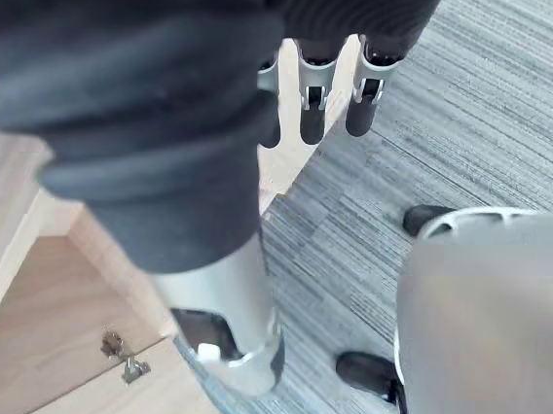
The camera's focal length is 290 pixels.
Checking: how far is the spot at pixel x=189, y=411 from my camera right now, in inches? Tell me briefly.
Relative to the camera, the spot at pixel x=189, y=411 sits at a depth of 22.0 in.
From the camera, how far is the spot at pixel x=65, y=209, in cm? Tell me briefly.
From where the picture was taken, the spot at pixel x=65, y=209 is about 67.0 cm away.
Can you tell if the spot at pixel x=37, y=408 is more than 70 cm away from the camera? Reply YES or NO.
NO
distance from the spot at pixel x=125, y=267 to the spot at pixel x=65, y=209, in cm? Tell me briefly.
Between the spot at pixel x=125, y=267 and the spot at pixel x=65, y=209, the distance is 18.9 cm.
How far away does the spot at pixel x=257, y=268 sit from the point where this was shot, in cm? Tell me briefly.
The z-distance from the camera to the spot at pixel x=257, y=268 is 7.0 cm.
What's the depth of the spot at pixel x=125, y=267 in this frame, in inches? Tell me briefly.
Along the camera's viewing axis, the spot at pixel x=125, y=267 is 26.1 in out.
